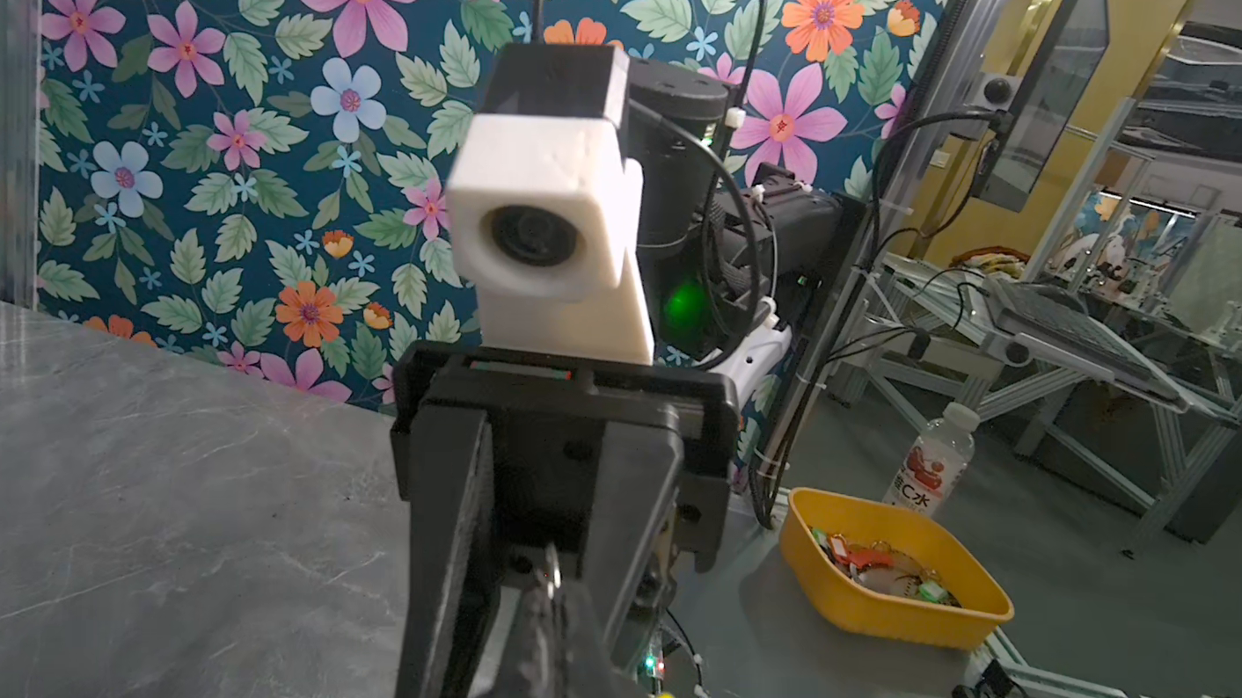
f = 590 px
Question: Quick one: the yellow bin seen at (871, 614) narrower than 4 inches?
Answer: No.

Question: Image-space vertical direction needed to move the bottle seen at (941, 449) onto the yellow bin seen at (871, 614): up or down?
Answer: Down.

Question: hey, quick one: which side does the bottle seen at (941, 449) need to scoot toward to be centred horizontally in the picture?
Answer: Left.

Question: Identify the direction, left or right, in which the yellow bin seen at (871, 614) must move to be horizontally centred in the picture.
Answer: Left.

